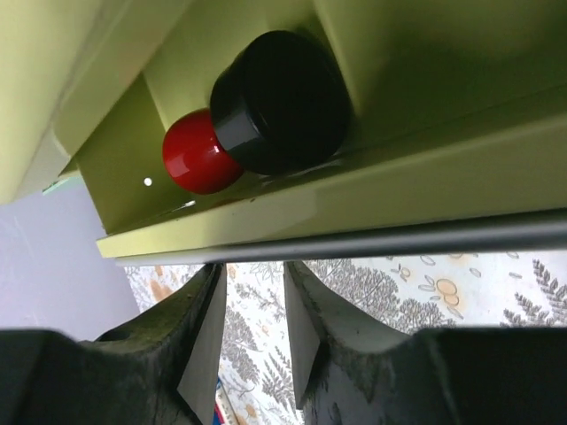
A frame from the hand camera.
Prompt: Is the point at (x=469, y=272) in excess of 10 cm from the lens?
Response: yep

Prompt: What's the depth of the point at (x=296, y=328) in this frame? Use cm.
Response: About 10.6 cm from the camera.

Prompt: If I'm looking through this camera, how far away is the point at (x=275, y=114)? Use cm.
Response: It's roughly 11.0 cm from the lens.

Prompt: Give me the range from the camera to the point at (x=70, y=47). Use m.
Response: Its depth is about 0.064 m.

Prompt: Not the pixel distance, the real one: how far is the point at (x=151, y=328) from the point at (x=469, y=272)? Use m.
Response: About 0.182 m.

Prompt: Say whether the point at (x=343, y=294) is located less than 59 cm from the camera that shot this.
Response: yep

